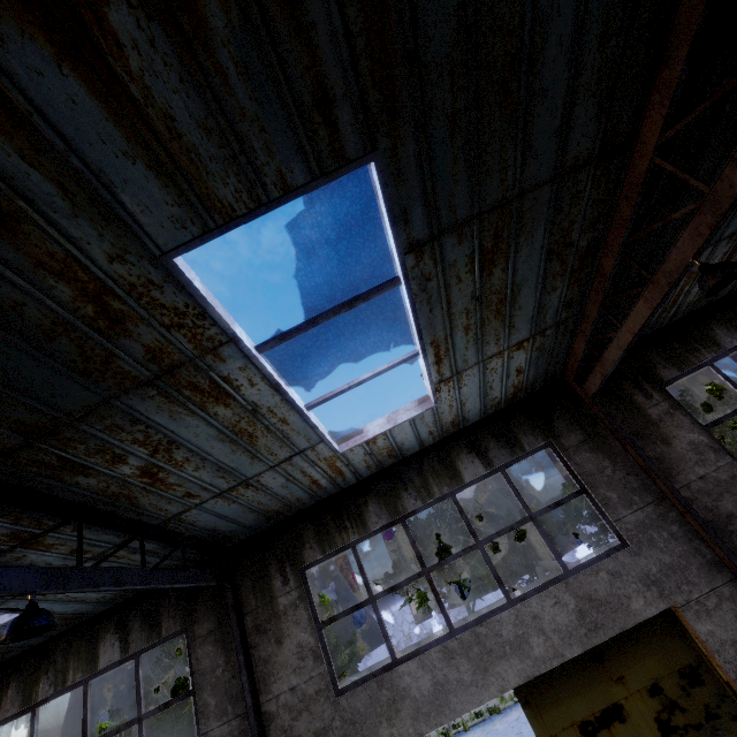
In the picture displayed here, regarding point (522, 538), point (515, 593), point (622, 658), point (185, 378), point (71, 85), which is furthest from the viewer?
point (522, 538)

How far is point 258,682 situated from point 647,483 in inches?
305

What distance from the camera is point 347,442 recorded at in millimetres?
6551

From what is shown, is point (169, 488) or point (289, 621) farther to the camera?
point (289, 621)

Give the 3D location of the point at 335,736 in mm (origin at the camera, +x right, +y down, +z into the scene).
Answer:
(-526, 5901, 5910)

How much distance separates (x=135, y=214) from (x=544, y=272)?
187 inches

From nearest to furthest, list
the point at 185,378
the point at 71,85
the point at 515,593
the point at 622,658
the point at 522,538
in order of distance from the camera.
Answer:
the point at 71,85, the point at 185,378, the point at 622,658, the point at 515,593, the point at 522,538

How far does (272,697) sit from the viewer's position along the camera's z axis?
20.8ft

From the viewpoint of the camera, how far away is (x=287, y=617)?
6.86m

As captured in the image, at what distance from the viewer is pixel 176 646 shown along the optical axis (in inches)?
986

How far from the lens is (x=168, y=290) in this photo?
3254mm

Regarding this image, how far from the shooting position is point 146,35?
6.95ft

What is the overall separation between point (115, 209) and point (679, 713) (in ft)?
30.4

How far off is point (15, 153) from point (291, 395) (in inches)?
132

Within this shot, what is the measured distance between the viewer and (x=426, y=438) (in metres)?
7.50

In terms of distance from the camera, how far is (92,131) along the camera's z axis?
233 cm

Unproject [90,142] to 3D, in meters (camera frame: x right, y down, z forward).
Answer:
(-1.78, -1.45, 2.36)

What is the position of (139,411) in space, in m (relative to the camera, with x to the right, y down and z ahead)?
(-2.57, 0.48, 4.14)

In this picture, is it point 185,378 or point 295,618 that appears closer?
point 185,378

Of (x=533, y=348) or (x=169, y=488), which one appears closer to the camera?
(x=169, y=488)

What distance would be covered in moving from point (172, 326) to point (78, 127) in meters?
1.65

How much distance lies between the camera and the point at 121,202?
8.70 ft

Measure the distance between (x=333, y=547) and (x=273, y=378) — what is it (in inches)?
174
